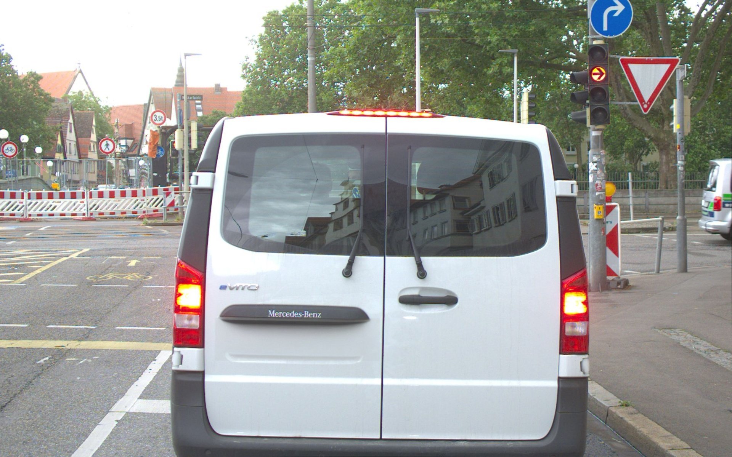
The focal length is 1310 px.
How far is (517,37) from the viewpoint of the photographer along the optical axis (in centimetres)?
4169

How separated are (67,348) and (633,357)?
16.5 feet

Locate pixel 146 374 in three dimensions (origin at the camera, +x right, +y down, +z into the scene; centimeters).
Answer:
(-174, 120, 1048)

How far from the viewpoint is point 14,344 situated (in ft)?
39.6

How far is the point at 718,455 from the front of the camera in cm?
729

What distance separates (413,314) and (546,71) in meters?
44.3

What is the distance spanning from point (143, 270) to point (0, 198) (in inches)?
1064

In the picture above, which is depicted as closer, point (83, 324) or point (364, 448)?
point (364, 448)

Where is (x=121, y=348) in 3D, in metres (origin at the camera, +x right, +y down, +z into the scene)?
(-2.21, 1.13, 11.96)

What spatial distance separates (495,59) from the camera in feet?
165

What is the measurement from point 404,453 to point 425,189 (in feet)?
3.61

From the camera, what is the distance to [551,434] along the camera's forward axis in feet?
18.0

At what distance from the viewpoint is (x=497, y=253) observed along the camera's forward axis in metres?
5.51

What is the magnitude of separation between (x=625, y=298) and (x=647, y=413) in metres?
8.52

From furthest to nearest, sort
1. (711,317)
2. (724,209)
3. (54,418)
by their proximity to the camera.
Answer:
(724,209) → (711,317) → (54,418)

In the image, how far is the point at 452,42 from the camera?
4647 cm

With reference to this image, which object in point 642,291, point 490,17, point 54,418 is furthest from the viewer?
point 490,17

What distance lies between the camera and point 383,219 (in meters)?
5.44

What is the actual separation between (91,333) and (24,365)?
205 cm

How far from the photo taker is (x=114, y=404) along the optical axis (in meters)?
9.14

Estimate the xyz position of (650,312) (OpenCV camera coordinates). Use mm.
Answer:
(3326, 1026, 15147)

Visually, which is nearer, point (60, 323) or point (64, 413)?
point (64, 413)

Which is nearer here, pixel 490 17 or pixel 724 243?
pixel 724 243
